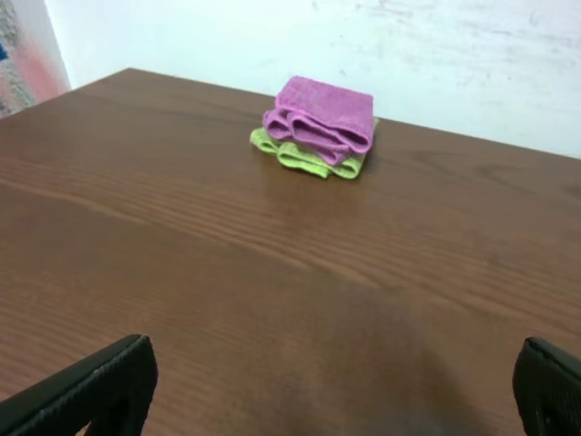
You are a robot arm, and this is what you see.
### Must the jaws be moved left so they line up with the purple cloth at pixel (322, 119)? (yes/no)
Yes.

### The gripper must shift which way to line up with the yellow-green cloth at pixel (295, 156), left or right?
Left.

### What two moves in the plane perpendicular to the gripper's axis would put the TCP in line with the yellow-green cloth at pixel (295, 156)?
Left by 41 mm; down by 60 mm.

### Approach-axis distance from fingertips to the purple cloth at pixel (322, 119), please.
Approx. 351 mm.

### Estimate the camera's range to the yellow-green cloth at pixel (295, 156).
Approx. 442 mm.

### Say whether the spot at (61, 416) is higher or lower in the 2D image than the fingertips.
Lower.

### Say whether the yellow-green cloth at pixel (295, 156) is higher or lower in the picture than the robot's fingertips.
Higher.

